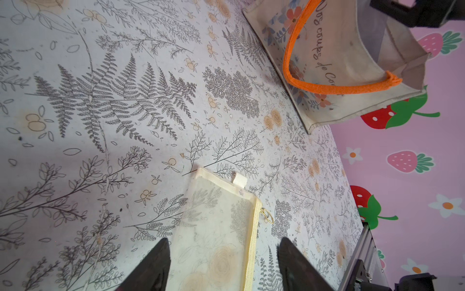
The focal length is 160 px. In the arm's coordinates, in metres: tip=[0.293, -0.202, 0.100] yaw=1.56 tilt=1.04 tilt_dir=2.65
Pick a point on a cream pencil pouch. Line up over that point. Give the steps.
Cream pencil pouch: at (213, 209)
Going straight down, the gripper lands at: (170, 236)
Error right in the image ≈ 0.049 m
Error up in the image ≈ 0.027 m
Image right, in the arm's axes = (cos(yaw), sin(yaw)) = (cos(1.56), sin(1.56)) = (0.011, 1.000)
Image up, in the arm's axes = (-sin(yaw), cos(yaw)) = (-1.000, 0.011)
Move = error right · image right + error up · image up = 0.049 · (0.011, 1.000) + 0.027 · (-1.000, 0.011) = (-0.026, 0.049) m
New position = tip + move = (0.293, -0.202) + (-0.026, 0.049) = (0.267, -0.153) m
Length of the move = √((-0.026)² + 0.049²) = 0.055 m
Already lined up (within 0.02 m)? 0.055 ≥ 0.02, so no
